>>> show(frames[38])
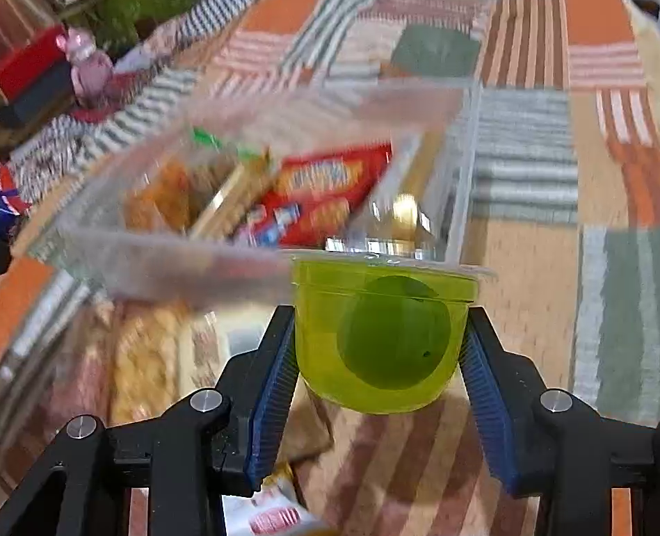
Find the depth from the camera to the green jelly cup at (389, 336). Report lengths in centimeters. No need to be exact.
10 cm.
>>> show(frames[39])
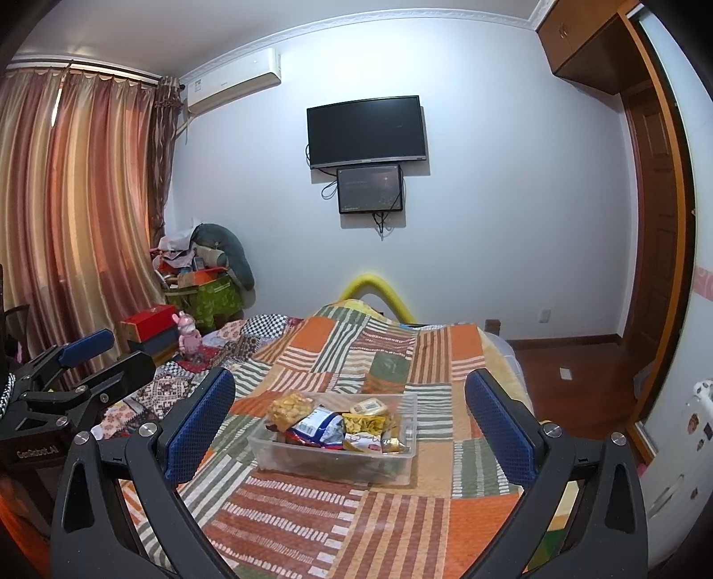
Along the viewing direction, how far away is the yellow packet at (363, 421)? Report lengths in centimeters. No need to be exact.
38 cm.
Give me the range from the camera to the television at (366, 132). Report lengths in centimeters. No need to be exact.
146 cm.
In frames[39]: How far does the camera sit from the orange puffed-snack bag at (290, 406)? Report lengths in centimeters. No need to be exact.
38 cm.
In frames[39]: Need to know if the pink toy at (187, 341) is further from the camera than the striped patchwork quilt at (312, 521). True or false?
True.
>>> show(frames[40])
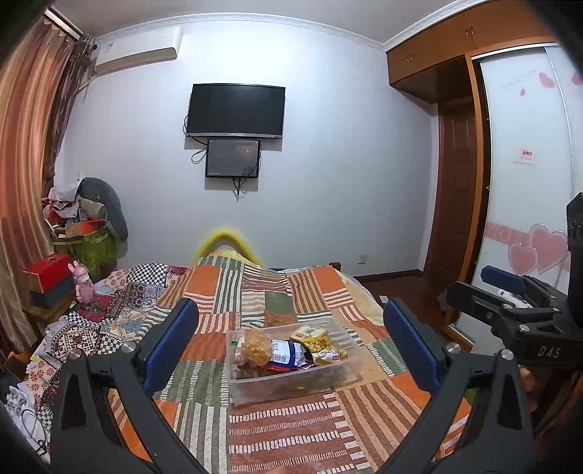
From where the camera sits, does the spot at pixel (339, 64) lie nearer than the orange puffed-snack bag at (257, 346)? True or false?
False.
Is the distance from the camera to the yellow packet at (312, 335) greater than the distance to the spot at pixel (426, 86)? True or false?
False.
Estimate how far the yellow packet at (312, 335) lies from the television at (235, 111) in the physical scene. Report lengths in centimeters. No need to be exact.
158 cm.
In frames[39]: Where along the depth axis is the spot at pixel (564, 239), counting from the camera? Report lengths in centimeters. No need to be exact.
140 cm.
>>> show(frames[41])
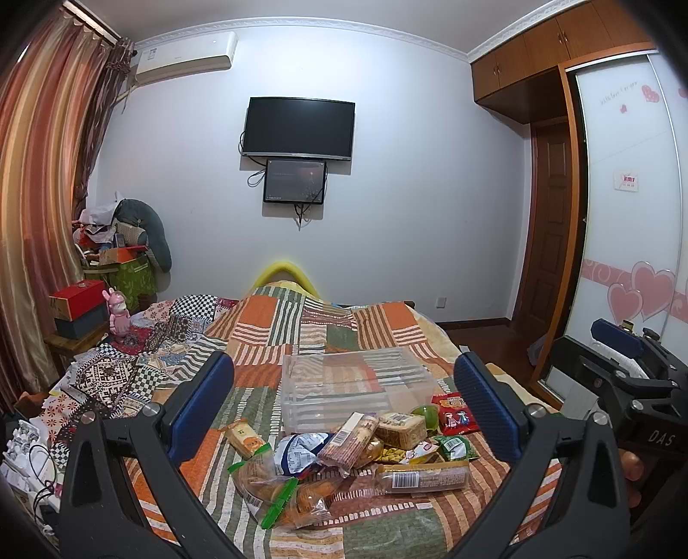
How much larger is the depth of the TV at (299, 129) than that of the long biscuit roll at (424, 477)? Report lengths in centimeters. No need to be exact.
129 cm.
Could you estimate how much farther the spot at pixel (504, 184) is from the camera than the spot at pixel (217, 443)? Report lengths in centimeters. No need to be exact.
162 cm.
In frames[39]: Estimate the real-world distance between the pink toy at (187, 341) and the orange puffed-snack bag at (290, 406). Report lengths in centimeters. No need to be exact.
99 cm.
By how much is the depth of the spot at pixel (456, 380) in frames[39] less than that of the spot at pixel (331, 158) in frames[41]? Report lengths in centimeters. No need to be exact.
94 cm.
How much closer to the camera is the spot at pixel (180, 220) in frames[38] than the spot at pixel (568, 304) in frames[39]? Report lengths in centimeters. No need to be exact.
125 cm.
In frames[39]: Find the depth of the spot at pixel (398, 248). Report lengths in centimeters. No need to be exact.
170 cm.
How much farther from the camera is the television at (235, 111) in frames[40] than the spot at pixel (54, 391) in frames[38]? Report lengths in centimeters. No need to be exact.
118 cm.
